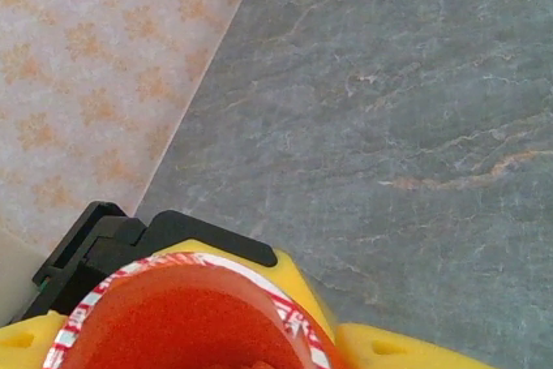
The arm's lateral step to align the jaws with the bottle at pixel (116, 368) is 16mm to the left.
